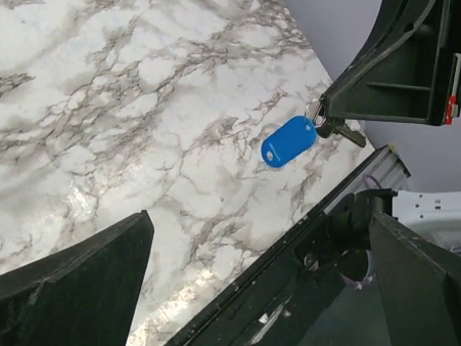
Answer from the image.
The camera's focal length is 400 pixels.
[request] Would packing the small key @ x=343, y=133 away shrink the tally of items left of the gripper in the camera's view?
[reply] no
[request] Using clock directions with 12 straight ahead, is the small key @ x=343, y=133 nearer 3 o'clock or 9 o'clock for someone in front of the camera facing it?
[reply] 9 o'clock
